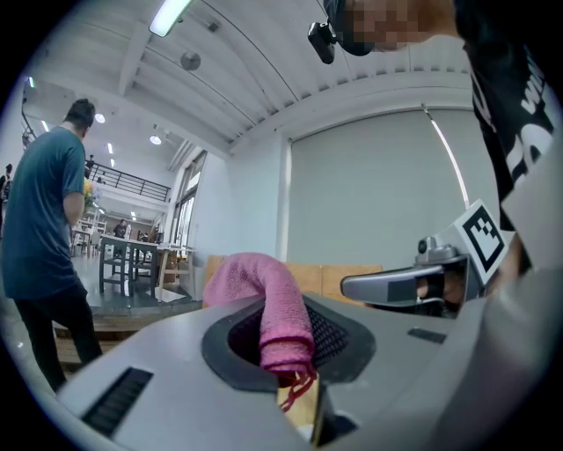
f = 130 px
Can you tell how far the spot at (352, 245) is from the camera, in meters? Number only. 1.039
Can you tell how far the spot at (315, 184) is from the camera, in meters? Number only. 1.343
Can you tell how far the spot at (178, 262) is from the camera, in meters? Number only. 2.224
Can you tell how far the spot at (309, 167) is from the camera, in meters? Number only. 1.429
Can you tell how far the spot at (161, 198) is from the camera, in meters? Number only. 4.363
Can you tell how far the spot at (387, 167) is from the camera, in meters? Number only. 0.974
